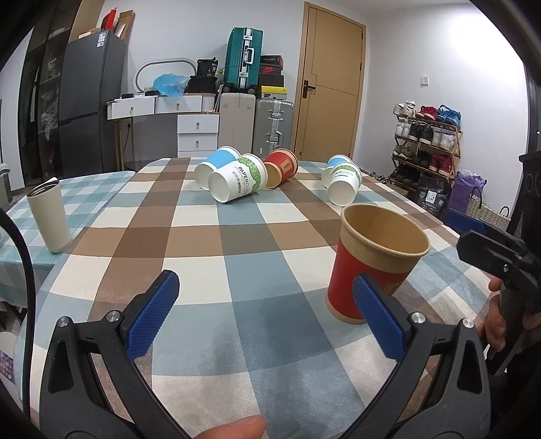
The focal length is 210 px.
In camera coordinates, the spot at (106, 159) has a depth of 1.65 metres.
Relative to the camera, the spot at (188, 242) sits at a depth of 0.24 metres.
The range from the camera to the spot at (119, 102) is 1.35 metres.
Seen from the camera, the spot at (283, 40) lies at a depth of 2.00 metres.
The spot at (145, 158) lies at roughly 2.12 metres from the camera.
The vector from the spot at (397, 171) to the spot at (98, 141) has a length of 3.12 metres.
